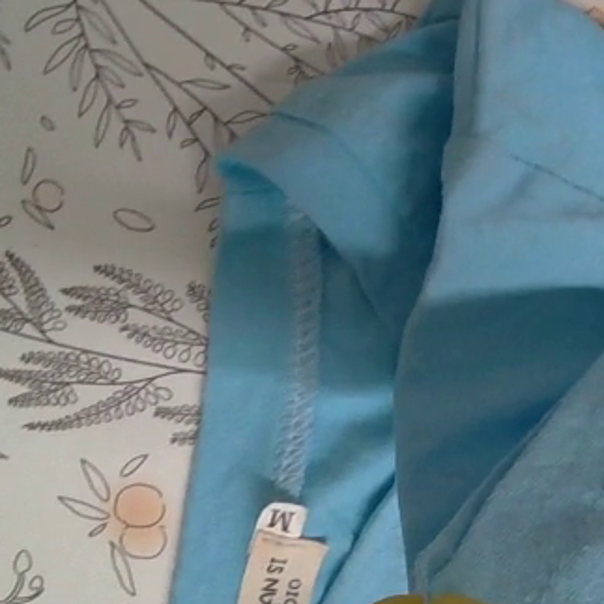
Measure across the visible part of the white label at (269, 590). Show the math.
True size ≈ 1.6 cm
Edges: (241, 583), (308, 600)
Size in pixels = √((308 − 241)² + (600 − 583)²) = 69 px
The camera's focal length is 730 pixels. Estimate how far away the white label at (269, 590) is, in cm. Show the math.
Depth = focal length × true size / size in pixels = 730 × 1.6 / 69 = 16.9 cm
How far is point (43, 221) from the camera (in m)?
0.145
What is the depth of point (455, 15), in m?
0.155
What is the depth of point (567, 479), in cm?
13.1
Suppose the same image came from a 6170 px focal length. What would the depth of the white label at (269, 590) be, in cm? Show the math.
Depth = focal length × true size / size in pixels = 6170 × 1.6 / 69 = 143.1 cm
